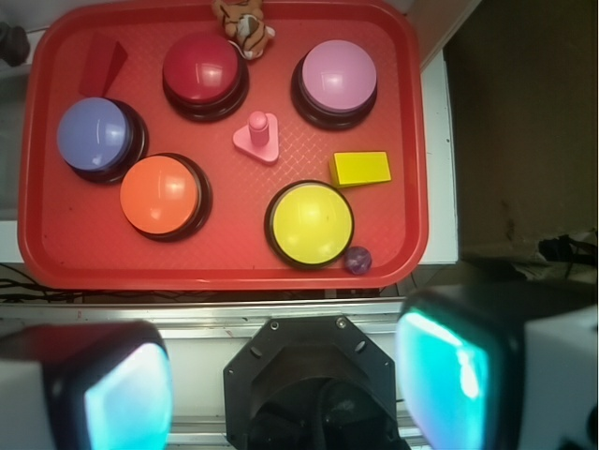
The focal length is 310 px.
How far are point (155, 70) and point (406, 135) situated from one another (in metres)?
0.267

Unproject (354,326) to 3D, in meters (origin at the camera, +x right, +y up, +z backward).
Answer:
(0.062, -0.086, -0.271)

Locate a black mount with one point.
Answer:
[318,374]

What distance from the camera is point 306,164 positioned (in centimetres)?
30.8

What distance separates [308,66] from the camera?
28.1 centimetres

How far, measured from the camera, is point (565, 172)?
23.6cm

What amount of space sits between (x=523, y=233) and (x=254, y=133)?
0.276 metres

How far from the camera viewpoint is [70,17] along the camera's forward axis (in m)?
0.304

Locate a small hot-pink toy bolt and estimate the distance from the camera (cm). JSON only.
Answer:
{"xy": [258, 137], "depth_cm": 26.9}

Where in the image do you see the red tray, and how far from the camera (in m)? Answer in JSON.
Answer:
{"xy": [56, 252], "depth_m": 0.296}

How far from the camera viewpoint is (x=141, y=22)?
1.036ft

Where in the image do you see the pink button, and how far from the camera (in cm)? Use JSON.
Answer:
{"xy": [338, 80], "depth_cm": 27.9}

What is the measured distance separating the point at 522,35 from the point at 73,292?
1.618 ft

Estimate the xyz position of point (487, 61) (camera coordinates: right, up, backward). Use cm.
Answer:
(21.0, 17.4, -30.0)

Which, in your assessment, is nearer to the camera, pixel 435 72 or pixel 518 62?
pixel 518 62

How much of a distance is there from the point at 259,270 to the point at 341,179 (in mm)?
116

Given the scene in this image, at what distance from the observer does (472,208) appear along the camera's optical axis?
315 mm

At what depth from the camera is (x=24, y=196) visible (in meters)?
0.286

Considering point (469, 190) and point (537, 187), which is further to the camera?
point (469, 190)

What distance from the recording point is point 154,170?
27.5cm
